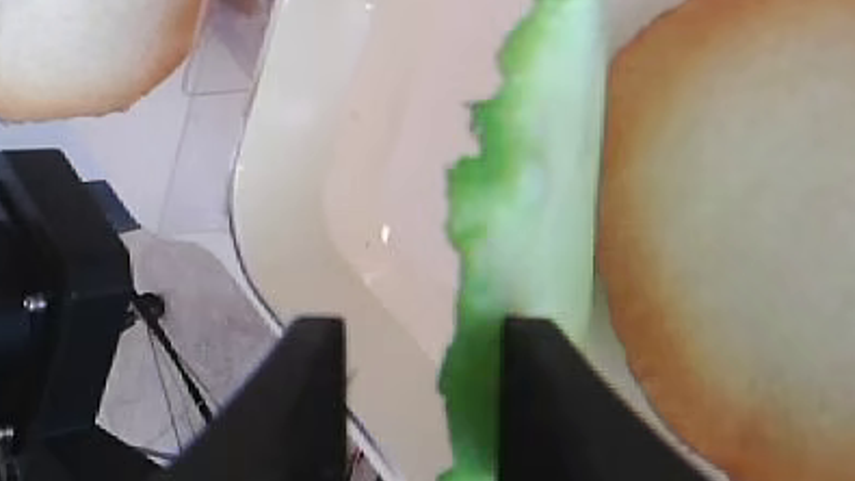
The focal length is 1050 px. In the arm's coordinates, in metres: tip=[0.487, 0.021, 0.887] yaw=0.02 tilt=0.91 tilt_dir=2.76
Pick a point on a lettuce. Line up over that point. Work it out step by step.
Lettuce: pixel (537, 183)
Where the gripper would land: (792, 302)
Gap right in the image ≈ 0.006 m (as if seen from straight overhead; perspective puts the point's pixel left of the landing spot)
Gap up in the image ≈ 0.024 m
Image right, in the arm's axes = (cos(yaw), sin(yaw)) = (cos(0.02), sin(0.02)) = (1.000, 0.020)
Image up, in the arm's axes = (-sin(yaw), cos(yaw)) = (-0.020, 1.000)
Move = gap right × image right + gap up × image up = 0.006 × (1.000, 0.020) + 0.024 × (-0.020, 1.000) = (0.006, 0.024) m
Target = tip + move = (0.487, 0.021) + (0.006, 0.024) = (0.493, 0.045) m
Length of the move = √(0.006² + 0.024²) = 0.025 m
Lined up before moving (within 0.02 m)? 0.025 ≥ 0.02, so no
